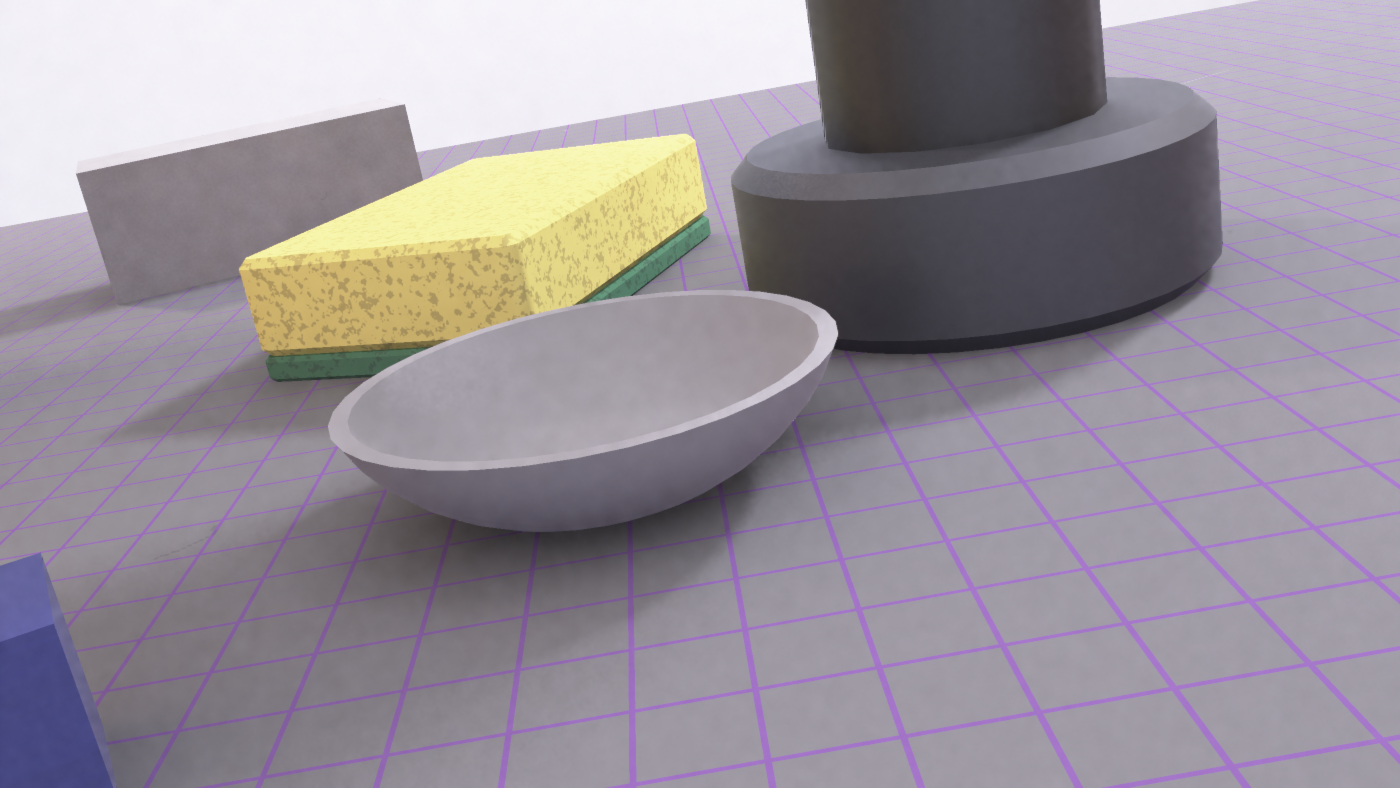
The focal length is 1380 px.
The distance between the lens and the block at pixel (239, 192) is 44.5 centimeters.
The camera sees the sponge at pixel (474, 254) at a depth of 28.6 centimeters.
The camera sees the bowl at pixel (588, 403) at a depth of 24.7 centimeters.
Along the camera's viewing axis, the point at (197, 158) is 43.8 centimeters out.
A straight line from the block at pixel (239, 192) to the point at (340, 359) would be 16.4 centimeters long.
